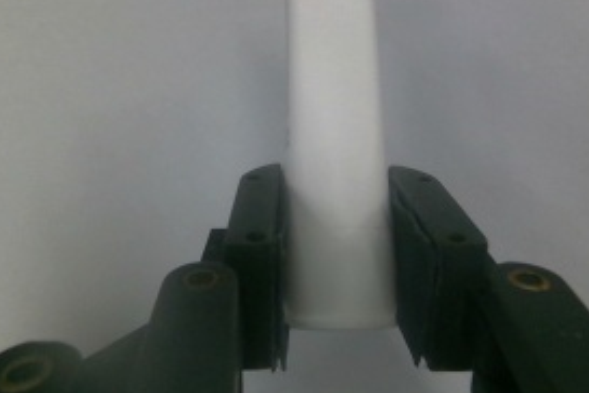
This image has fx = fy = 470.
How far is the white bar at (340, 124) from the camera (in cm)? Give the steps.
Physical size ≈ 1.6 cm
Opposite edges: (290, 124), (380, 124)
Size in the image = 380 - 290 = 90 px
Depth = focal length · physical size / size in the image = 470 · 1.6 / 90 = 8.4 cm
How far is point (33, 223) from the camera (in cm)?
15.9
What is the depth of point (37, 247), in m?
0.16
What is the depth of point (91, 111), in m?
0.17
